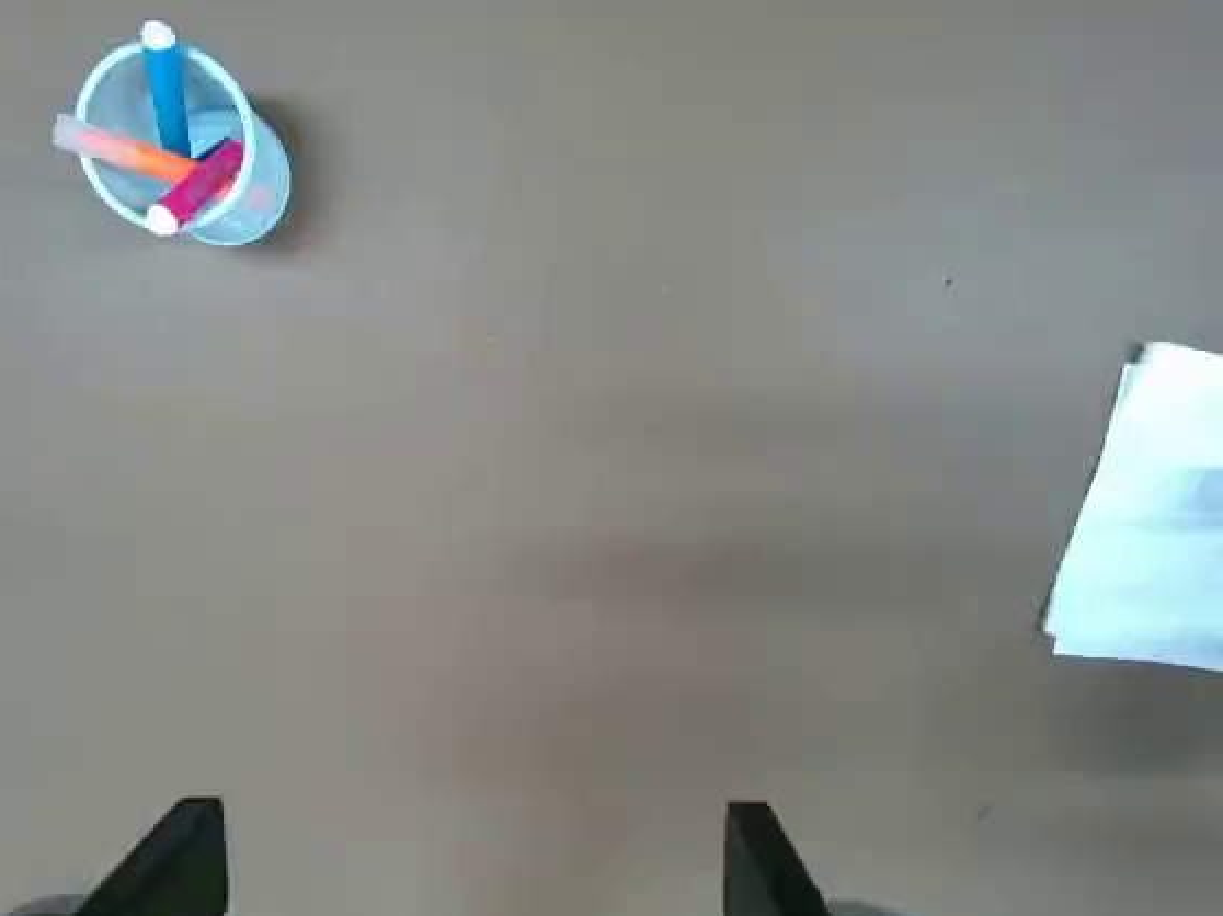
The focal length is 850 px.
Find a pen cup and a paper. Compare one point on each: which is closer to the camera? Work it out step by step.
Pen cup: at (115, 97), depth ≈ 44.0 cm
Paper: at (1138, 592), depth ≈ 60.6 cm
Comparison: 44.0 < 60.6
Closer: pen cup
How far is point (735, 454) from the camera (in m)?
0.57
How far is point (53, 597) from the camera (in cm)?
58.2
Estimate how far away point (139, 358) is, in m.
0.55
